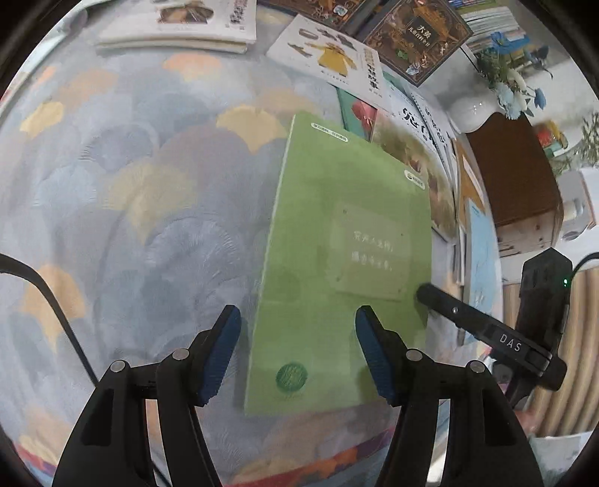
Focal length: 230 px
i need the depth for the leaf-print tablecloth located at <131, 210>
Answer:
10.6 cm.
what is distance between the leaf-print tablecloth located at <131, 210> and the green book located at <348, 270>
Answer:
14.5 cm.
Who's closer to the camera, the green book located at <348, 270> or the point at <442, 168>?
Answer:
The green book located at <348, 270>.
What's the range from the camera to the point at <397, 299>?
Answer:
17.4 cm.
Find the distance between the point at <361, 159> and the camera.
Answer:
18.3 cm.
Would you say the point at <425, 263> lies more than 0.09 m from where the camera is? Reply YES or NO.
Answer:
YES.
